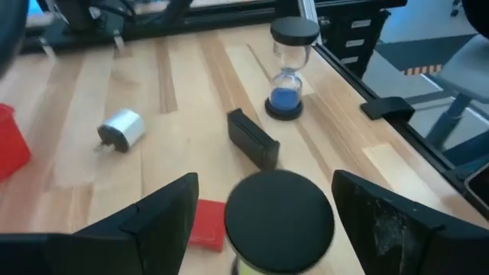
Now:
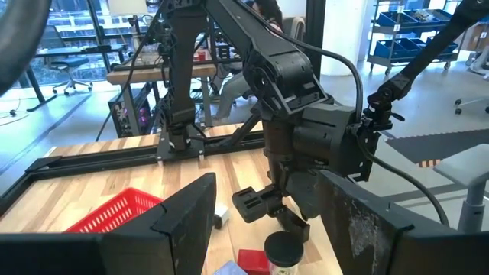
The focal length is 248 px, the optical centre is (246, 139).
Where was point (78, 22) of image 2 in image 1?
out of view
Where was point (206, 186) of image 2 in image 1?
on the gripper
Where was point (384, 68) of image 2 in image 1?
out of view
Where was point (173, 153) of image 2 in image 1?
[71, 34]
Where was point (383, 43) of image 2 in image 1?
out of view
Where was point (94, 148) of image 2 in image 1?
out of view
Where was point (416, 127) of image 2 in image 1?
[407, 31]
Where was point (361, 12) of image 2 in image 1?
out of view
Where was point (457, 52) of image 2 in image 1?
out of view
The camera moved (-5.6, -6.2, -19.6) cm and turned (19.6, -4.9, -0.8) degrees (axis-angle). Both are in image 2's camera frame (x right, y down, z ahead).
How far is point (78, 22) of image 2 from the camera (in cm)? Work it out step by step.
Match in image 1: out of view, so can't triangulate
Depth ≈ 394.0 cm
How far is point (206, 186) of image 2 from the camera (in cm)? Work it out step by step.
Match in image 1: it moves with the camera, so can't triangulate
Depth ≈ 8.8 cm
